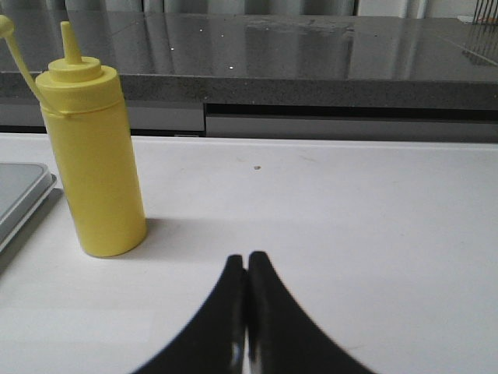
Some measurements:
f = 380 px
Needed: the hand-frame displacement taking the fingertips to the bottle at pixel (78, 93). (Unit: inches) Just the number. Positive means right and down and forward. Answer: [-4.9, -1.2, 7.2]
